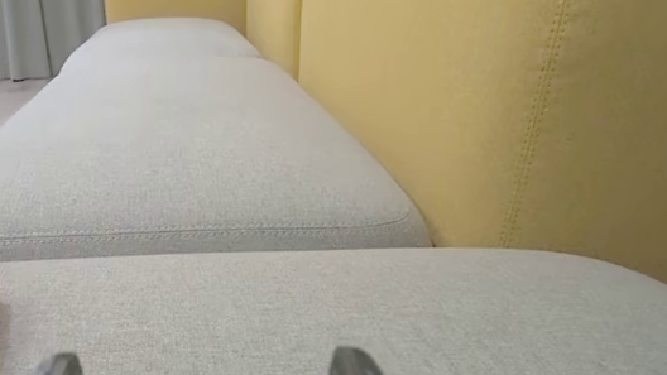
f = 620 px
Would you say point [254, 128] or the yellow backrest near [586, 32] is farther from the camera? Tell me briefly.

Depth comparison of point [254, 128] and the yellow backrest near [586, 32]: the farther is point [254, 128].

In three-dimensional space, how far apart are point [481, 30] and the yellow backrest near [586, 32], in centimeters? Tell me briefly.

The direct distance between point [481, 30] and the yellow backrest near [586, 32] works out to 11.2 centimeters.

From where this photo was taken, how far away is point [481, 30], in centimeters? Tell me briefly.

Point [481, 30] lies at roughly 67.4 centimeters from the camera.

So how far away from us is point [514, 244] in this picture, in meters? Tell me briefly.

From where the picture was taken, point [514, 244] is about 0.641 meters away.

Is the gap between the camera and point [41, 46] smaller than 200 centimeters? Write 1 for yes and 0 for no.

0

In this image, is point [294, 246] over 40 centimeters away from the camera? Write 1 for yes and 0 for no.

1

